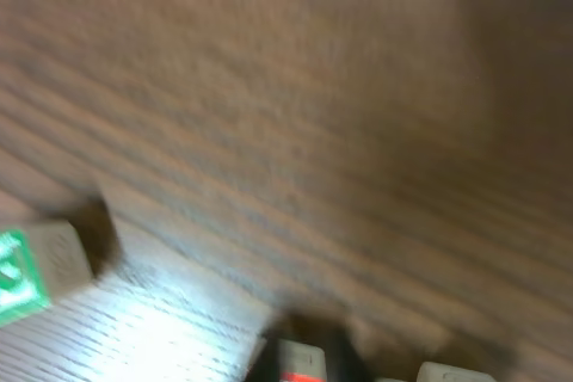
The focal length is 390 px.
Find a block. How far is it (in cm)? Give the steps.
Location: (22, 266)
Edges: (2, 229), (35, 311)
Span in pixels = √((35 − 2)² + (311 − 229)²) = 88 px
Real span ≈ 3.1 cm
Depth = focal length × real span / span in pixels = 390 × 3.1 / 88 = 13.7 cm
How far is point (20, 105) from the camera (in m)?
0.164
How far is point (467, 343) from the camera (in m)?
0.164
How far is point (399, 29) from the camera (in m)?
0.162
